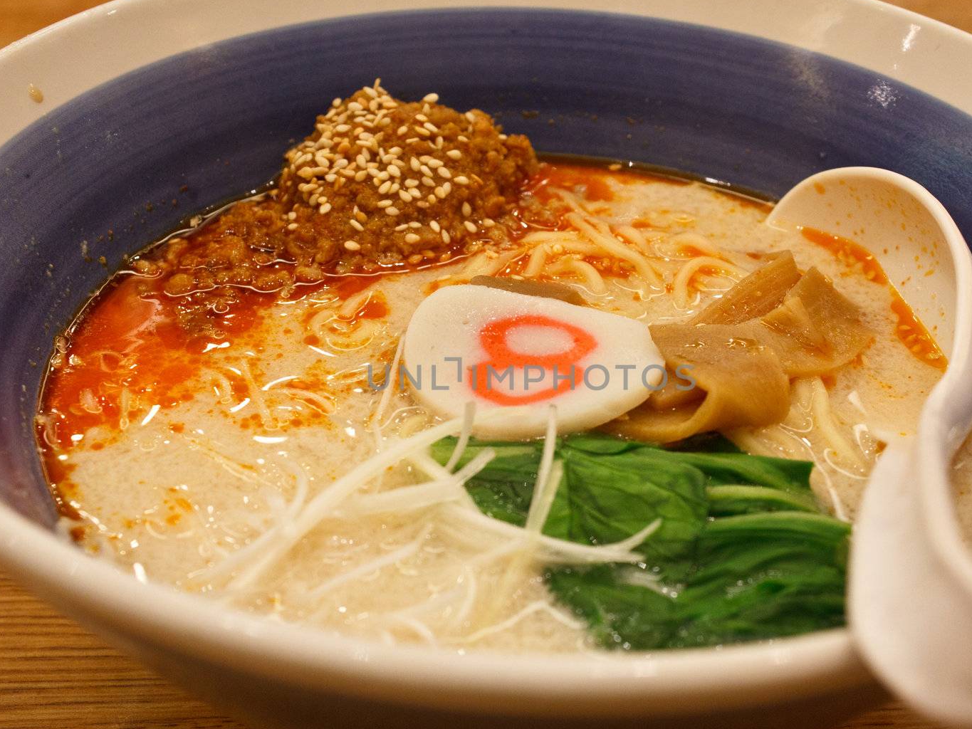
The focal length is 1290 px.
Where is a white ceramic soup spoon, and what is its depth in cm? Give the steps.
Location: (908, 482)
Edge pixels: (881, 172), (968, 728)
Size in pixels = sqrt((968 - 881)^2 + (728 - 172)^2) = 563 px
True size: about 11.5 cm
Depth = focal length * true size / size in pixels = 1290 * 11.5 / 563 = 26.3 cm
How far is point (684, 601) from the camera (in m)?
0.310
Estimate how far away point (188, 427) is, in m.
0.373
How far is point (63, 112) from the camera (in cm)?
39.8
